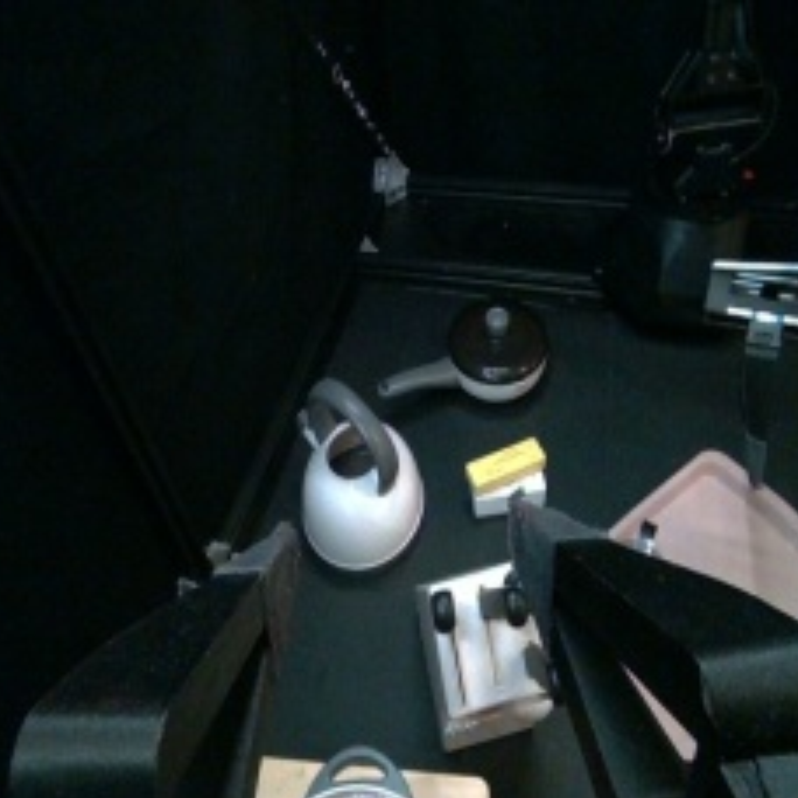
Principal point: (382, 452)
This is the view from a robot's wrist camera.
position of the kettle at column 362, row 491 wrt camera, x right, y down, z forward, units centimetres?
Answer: (-1.8, 2.7, 49.3)
